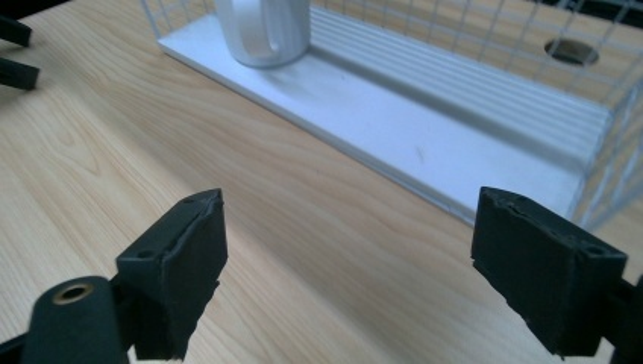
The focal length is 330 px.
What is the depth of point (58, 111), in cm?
30.2
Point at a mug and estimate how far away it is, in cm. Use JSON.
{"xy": [266, 31], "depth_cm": 27.1}
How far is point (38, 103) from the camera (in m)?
0.31
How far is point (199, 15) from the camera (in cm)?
40.4
